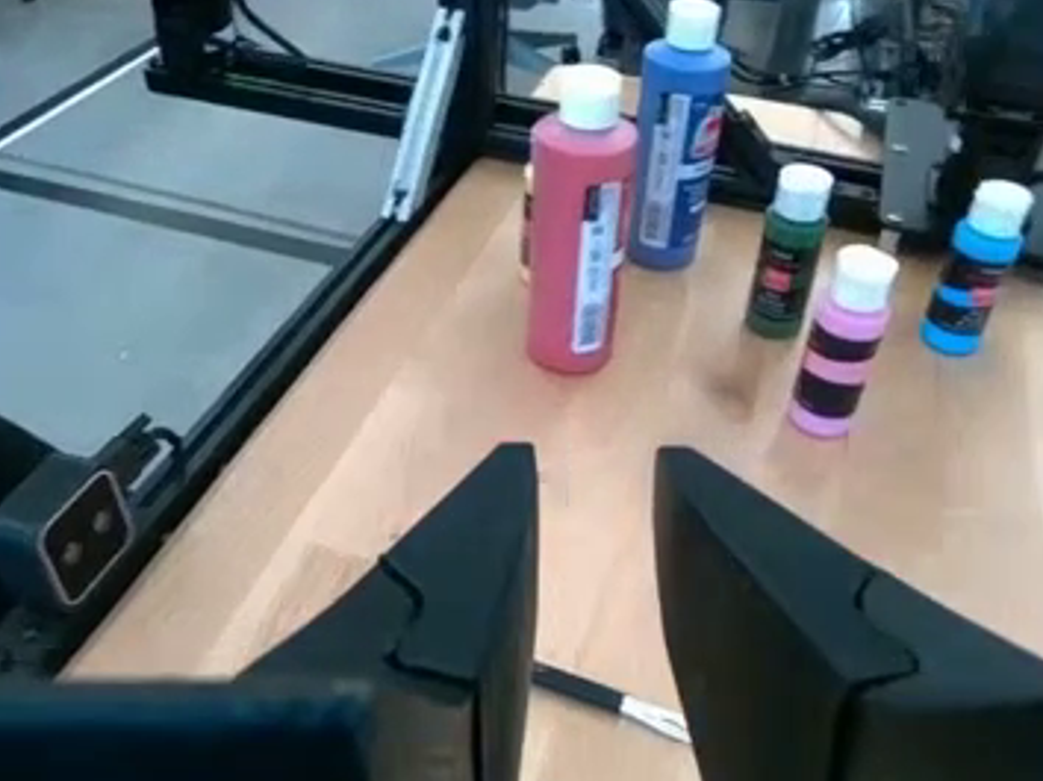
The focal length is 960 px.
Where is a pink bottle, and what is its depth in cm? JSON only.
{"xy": [581, 137], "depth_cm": 45.1}
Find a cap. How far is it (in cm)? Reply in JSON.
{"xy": [802, 193], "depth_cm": 50.6}
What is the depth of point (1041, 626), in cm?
40.7
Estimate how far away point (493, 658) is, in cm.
6.4
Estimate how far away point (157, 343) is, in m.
1.833
